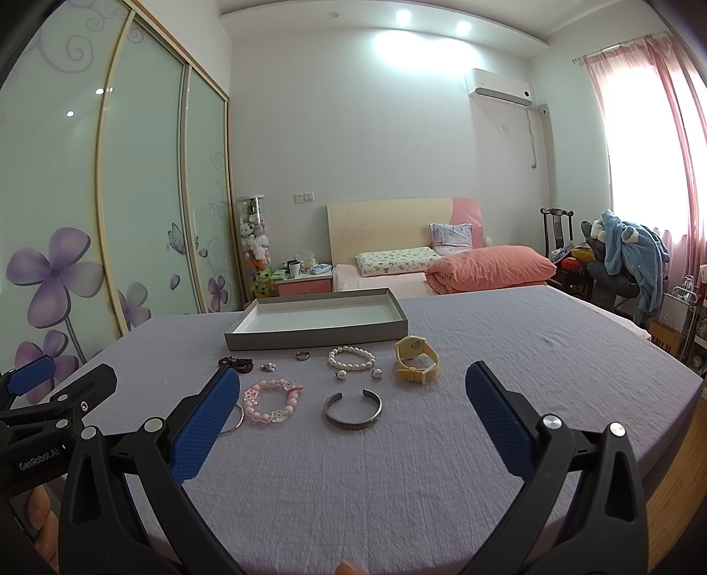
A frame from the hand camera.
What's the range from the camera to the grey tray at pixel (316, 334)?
Estimated at 0.45 m.

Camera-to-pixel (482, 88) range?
Estimated at 2.02 m.

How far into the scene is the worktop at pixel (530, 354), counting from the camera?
Somewhere near 0.35 m.

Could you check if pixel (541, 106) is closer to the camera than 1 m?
no

